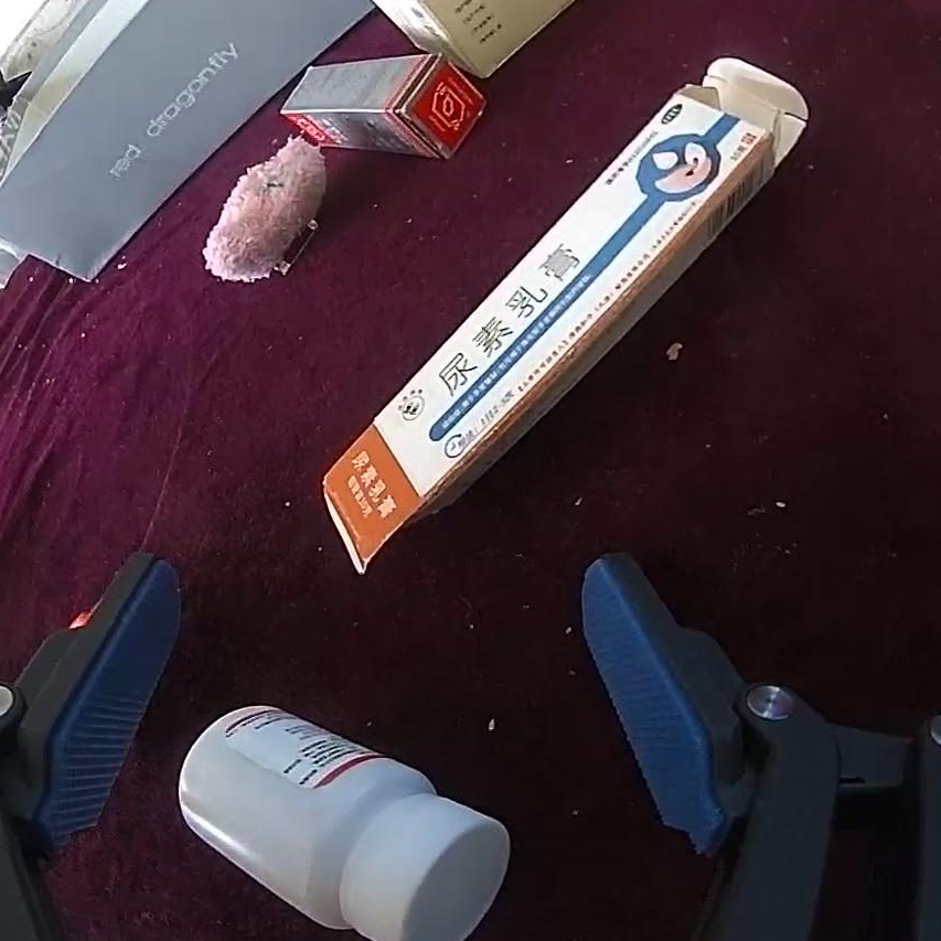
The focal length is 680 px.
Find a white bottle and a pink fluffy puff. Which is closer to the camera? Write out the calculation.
White bottle: at (334, 824), depth ~ 9.4 cm
Pink fluffy puff: at (274, 202), depth ~ 22.7 cm
Depths: 9.4 < 22.7
Answer: white bottle
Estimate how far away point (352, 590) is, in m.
0.16
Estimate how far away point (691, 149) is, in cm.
12.8
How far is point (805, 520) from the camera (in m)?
0.10
